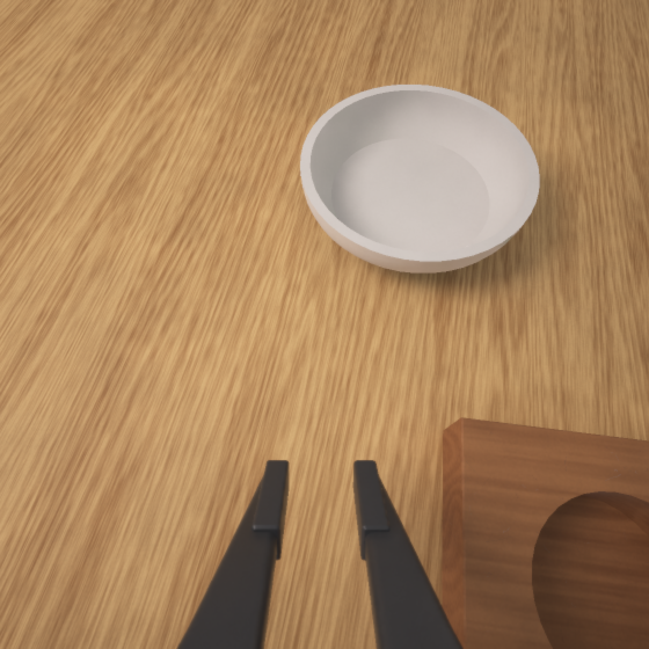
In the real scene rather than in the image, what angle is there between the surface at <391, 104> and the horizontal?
80°
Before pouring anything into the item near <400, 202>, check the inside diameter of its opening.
9cm
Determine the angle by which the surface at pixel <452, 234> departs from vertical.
90°
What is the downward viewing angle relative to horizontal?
65°
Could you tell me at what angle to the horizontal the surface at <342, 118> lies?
83°
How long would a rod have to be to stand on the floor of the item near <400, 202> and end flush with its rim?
2cm
